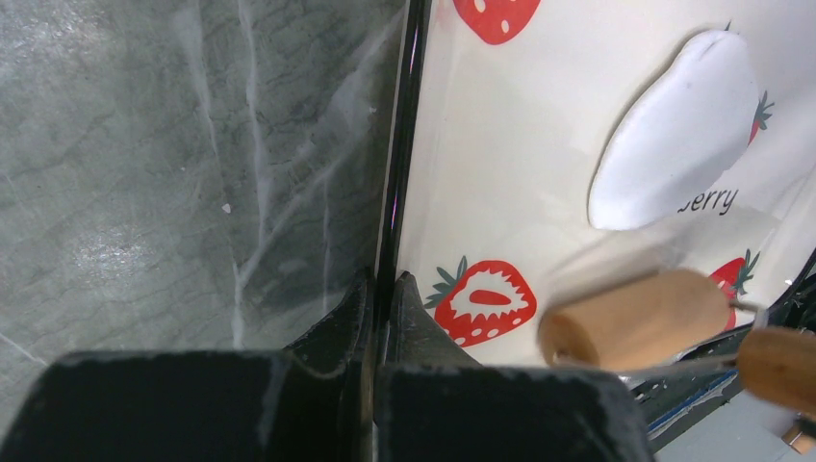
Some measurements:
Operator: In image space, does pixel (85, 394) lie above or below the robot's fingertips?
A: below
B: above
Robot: A
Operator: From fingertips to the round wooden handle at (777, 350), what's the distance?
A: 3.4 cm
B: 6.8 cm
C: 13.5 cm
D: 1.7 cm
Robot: C
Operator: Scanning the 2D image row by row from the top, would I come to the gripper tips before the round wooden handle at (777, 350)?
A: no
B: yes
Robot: B
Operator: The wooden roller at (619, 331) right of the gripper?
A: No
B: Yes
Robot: B
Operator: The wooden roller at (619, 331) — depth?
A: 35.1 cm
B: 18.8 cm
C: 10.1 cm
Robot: B
